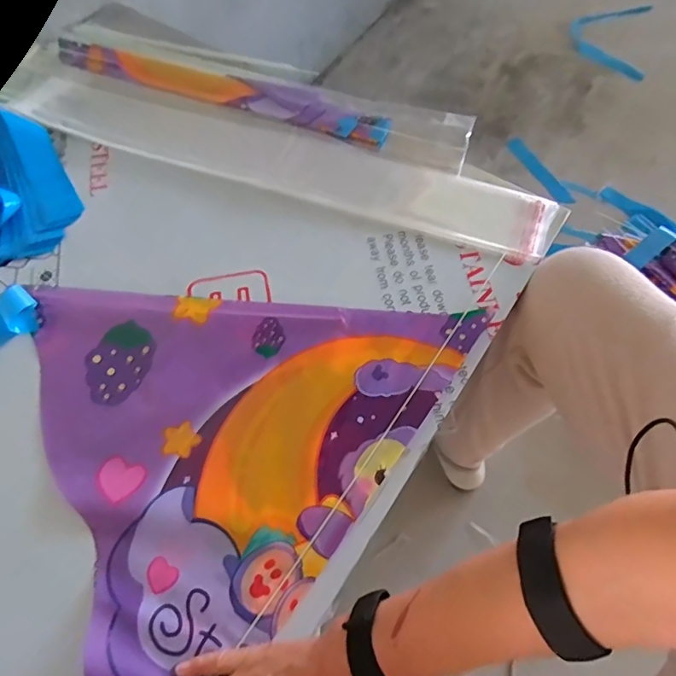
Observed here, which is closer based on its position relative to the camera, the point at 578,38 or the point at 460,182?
the point at 460,182

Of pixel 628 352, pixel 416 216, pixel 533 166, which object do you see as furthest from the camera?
pixel 533 166

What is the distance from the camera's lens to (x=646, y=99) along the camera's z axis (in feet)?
4.206

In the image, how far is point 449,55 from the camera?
54.53 inches

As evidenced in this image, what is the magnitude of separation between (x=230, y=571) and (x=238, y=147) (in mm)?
500

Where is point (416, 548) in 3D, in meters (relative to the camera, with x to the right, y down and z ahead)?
(0.130, 0.352, 0.825)

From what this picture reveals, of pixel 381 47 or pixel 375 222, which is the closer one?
pixel 375 222

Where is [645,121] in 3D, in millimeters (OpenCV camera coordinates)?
(783, -551, 1256)

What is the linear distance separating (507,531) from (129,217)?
788mm

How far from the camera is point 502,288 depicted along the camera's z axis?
1.812ft

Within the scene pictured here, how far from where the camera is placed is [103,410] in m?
0.500

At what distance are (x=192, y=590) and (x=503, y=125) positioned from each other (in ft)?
3.965

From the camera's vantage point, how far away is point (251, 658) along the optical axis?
1.264ft

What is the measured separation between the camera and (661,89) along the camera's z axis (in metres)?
1.266

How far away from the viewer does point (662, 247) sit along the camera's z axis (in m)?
0.918

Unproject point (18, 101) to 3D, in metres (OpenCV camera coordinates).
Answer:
(-0.445, -0.329, 0.688)

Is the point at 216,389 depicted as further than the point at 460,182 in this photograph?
No

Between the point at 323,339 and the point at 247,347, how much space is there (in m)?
0.082

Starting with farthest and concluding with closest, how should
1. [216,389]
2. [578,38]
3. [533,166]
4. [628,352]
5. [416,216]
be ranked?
[578,38] → [533,166] → [416,216] → [216,389] → [628,352]

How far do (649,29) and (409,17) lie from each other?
62.4cm

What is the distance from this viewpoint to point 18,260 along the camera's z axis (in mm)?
582

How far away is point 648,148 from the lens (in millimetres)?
1210

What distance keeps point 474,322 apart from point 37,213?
533 millimetres
